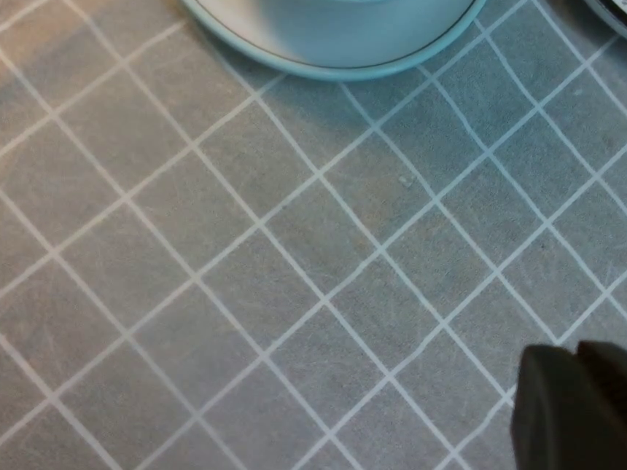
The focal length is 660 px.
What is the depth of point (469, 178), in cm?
34.1
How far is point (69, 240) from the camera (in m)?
0.296
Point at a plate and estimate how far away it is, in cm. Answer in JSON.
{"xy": [328, 40], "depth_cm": 31.7}
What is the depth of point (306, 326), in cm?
31.5
